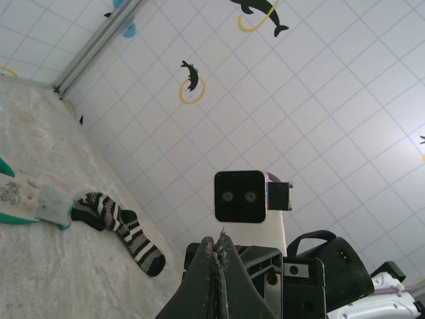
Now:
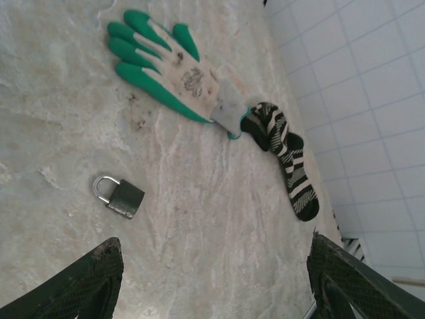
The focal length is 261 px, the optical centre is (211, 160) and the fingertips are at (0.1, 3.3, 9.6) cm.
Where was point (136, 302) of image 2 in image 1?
out of view
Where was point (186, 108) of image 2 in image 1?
[6, 216]
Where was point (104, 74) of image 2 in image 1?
out of view
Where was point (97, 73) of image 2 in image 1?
out of view
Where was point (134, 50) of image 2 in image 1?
out of view
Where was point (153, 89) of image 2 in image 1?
out of view
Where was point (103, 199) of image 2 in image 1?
out of view
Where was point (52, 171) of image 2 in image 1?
out of view
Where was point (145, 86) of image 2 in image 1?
out of view
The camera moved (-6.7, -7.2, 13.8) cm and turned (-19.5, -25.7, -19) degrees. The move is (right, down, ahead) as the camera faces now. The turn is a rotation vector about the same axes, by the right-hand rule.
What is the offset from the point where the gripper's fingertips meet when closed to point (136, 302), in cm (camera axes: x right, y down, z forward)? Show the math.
Same point in image 1: out of view, so can't triangulate
Depth by eye ~ 25.6 cm
Right of the camera ~ -7.5 cm
Down from the camera ~ 14.0 cm
Offset = (right, down, depth) - fingertips = (-7.5, 14.0, 25.6) - (0.1, 3.3, 9.6) = (-7.6, 10.7, 16.0) cm
Would closing now pinch that exact spot? no
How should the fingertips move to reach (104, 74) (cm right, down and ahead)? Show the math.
Same point in image 1: out of view, so can't triangulate
Depth by eye ~ 28.7 cm
Right of the camera ~ -11.9 cm
Down from the camera ~ -9.6 cm
Offset = (right, down, depth) - fingertips = (-11.9, -9.6, 28.7) - (0.1, 3.3, 9.6) = (-12.0, -12.9, 19.1) cm
Would closing now pinch that exact spot? no
